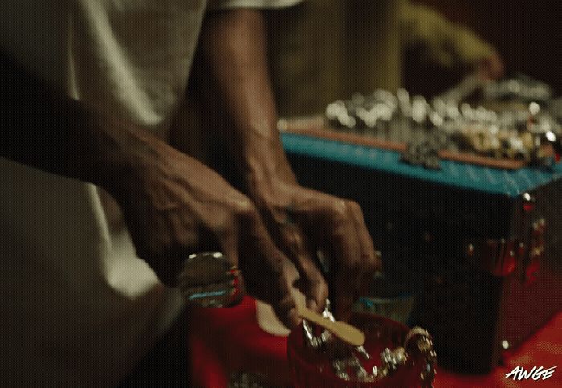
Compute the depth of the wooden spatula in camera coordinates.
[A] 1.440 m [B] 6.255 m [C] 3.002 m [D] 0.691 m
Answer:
D
